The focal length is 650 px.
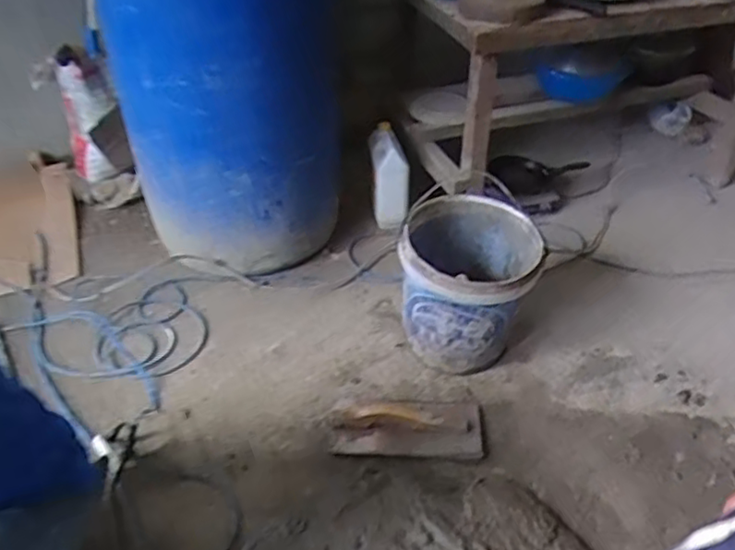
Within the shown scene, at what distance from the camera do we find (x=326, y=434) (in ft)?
4.523

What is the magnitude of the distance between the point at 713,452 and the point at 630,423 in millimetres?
172

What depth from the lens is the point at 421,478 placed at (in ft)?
4.189

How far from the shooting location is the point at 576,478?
1320 mm

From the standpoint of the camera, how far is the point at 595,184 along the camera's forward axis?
7.603 ft

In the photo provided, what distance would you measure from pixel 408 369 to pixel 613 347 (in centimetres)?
52.6

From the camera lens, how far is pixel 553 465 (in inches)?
52.77

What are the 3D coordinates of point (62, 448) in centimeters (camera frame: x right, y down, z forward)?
(-44.9, 25.5, 95.4)

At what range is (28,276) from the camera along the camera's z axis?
174.3 centimetres

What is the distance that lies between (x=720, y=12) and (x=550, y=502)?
1476 mm

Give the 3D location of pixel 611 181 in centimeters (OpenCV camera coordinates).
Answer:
(87.8, -33.7, 233.2)

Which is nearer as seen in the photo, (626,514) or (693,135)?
(626,514)

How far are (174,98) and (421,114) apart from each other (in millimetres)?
838

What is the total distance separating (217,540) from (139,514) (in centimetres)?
15.4

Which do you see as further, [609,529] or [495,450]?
[495,450]

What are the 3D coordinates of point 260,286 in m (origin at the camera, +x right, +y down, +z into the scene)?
(-0.294, 0.032, 1.786)

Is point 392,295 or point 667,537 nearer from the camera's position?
point 667,537

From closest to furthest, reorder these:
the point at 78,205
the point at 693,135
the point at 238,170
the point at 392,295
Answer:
the point at 238,170 < the point at 392,295 < the point at 78,205 < the point at 693,135

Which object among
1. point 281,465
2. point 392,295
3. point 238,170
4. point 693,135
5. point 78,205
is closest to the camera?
point 281,465

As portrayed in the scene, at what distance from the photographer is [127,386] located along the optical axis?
1489mm

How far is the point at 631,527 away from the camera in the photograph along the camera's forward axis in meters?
1.228

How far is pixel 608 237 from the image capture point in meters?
2.057

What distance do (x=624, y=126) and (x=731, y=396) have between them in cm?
141.3
